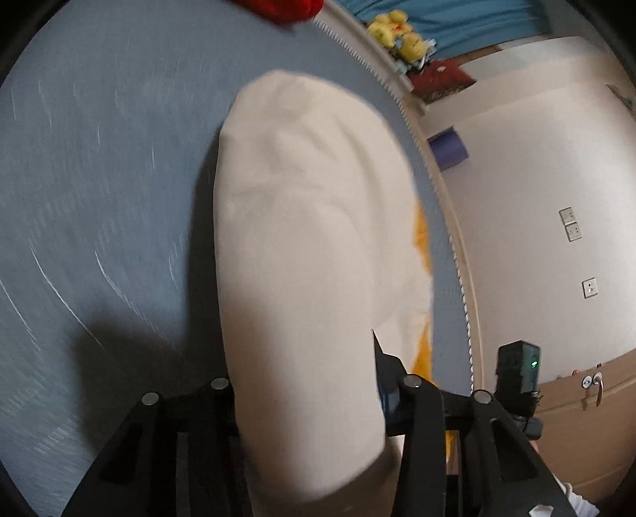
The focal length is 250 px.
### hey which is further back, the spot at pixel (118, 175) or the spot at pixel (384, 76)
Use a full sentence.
Between the spot at pixel (384, 76) and the spot at pixel (118, 175), the one that lies farther from the camera is the spot at pixel (384, 76).

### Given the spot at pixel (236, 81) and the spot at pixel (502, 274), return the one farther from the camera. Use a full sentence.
Seen from the camera, of the spot at pixel (236, 81) and the spot at pixel (502, 274) the further one is the spot at pixel (502, 274).

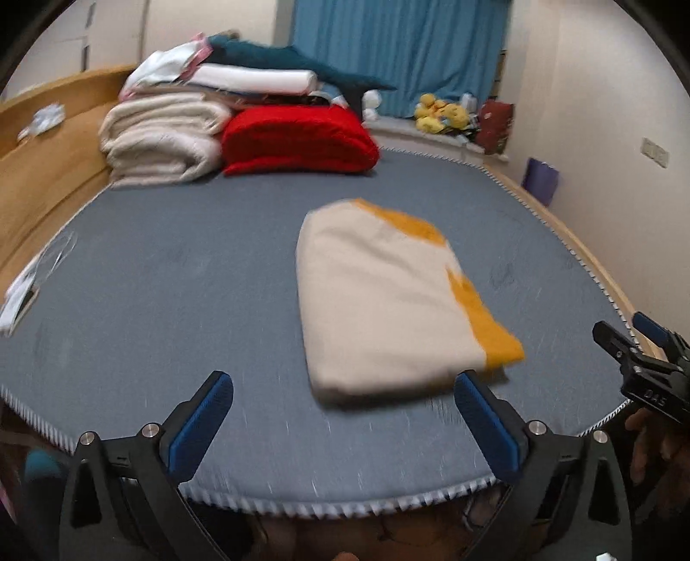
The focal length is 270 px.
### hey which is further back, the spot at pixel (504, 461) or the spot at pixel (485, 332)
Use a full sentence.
Between the spot at pixel (485, 332) and the spot at pixel (504, 461), the one that lies farther from the camera is the spot at pixel (485, 332).

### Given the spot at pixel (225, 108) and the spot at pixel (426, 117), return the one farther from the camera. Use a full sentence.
Seen from the camera, of the spot at pixel (225, 108) and the spot at pixel (426, 117) the further one is the spot at pixel (426, 117).

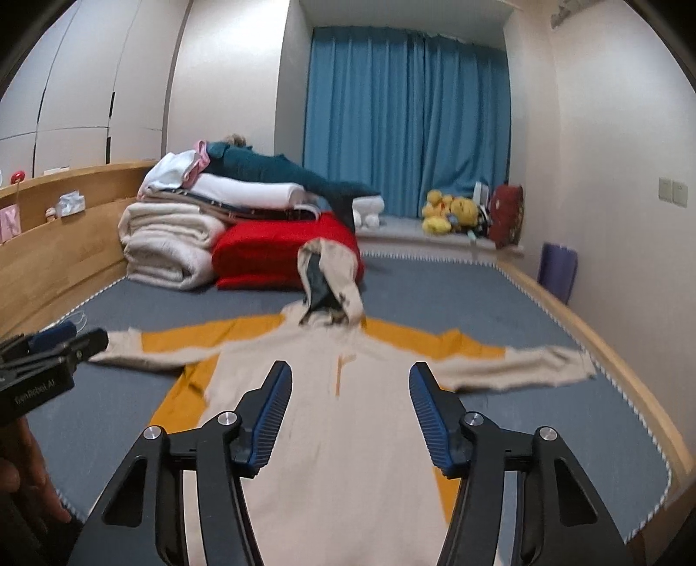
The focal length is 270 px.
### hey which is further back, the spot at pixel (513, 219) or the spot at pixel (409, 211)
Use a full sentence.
Between the spot at pixel (409, 211) and the spot at pixel (513, 219), the one that lies farther from the camera is the spot at pixel (409, 211).

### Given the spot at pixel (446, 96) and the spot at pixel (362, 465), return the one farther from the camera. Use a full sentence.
Seen from the camera, of the spot at pixel (446, 96) and the spot at pixel (362, 465) the further one is the spot at pixel (446, 96).

